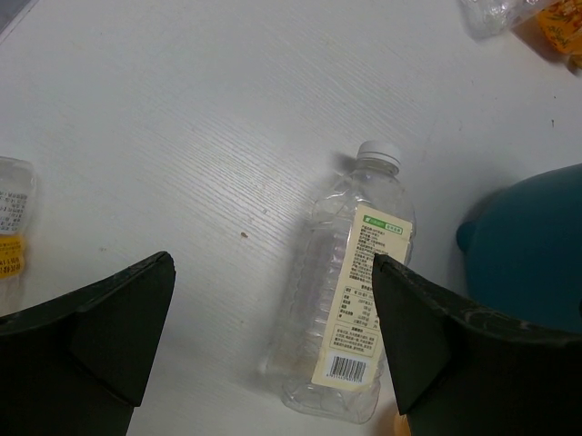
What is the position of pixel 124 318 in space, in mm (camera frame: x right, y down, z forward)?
(-47, 29, 104)

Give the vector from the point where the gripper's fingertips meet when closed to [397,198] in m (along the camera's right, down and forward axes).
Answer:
(0.100, -0.036, 0.149)

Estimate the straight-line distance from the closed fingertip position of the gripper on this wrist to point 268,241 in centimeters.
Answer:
18.7

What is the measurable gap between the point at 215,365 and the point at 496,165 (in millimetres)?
375

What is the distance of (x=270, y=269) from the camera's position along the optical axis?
1.100 ft

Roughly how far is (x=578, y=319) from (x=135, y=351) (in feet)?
0.953

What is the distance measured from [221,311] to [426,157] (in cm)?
26.8

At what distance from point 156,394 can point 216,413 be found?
0.056 metres

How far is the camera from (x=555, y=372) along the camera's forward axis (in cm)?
5.0

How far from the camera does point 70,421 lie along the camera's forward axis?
0.081 m

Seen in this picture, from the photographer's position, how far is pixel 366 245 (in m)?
0.270

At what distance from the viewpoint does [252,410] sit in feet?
1.065

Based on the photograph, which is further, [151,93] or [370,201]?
[151,93]

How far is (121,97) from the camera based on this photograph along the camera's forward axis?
30.8cm

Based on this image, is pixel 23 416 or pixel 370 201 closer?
pixel 23 416

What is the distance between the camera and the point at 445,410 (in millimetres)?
81

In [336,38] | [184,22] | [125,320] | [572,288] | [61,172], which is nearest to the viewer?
[125,320]

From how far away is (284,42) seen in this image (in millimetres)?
350

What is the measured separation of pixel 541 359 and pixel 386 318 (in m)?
0.079

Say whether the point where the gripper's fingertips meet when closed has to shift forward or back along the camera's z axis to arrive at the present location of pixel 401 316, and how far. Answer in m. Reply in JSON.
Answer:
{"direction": "back", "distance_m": 0.038}

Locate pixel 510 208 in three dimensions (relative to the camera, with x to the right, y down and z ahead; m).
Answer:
(0.211, -0.012, 0.330)

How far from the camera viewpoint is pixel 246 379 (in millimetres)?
325

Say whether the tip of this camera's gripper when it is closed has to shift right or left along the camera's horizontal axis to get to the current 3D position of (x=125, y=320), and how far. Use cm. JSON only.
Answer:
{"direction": "left", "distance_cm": 4.2}

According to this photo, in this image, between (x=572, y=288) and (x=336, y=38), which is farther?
(x=336, y=38)

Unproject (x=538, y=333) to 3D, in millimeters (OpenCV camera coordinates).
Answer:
(49, 22, 68)

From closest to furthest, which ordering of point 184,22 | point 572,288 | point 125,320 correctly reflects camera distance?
point 125,320 < point 572,288 < point 184,22

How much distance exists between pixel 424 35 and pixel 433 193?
0.580 feet
